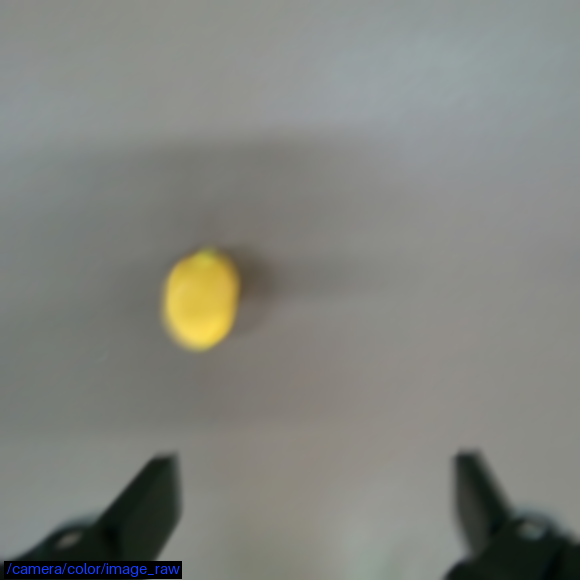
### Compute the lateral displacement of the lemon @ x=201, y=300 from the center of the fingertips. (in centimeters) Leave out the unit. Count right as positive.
-11.2

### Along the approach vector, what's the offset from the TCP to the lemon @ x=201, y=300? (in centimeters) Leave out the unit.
24.3

